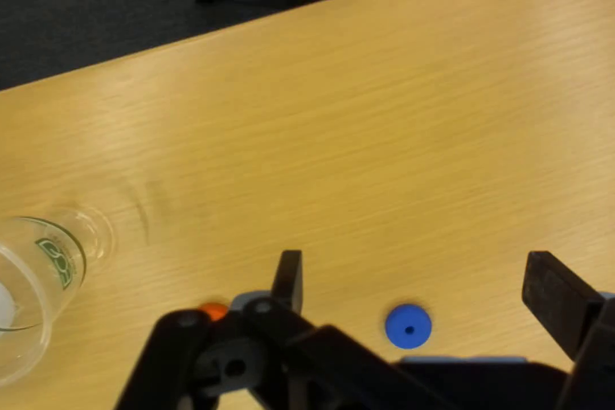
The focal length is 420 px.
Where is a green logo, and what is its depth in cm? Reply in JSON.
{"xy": [52, 249], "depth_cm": 24.5}
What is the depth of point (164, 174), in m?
0.31
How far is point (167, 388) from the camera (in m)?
0.09
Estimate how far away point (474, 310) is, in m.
0.35
